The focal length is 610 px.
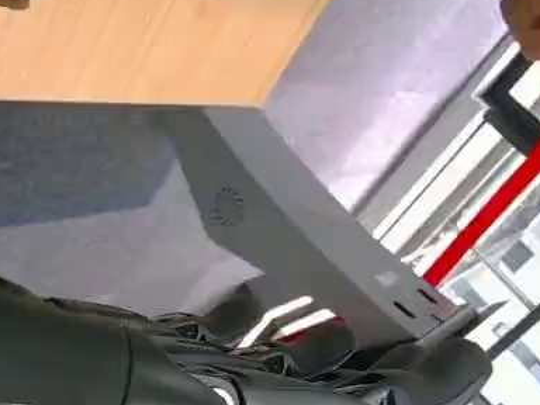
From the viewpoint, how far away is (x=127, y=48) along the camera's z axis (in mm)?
460

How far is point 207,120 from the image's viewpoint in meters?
1.297

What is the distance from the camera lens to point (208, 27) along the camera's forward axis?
50.0 cm

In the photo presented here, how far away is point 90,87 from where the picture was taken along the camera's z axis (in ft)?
1.535

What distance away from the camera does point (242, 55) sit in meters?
0.562

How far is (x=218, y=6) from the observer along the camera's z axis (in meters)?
0.488

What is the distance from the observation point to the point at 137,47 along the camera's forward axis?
465mm
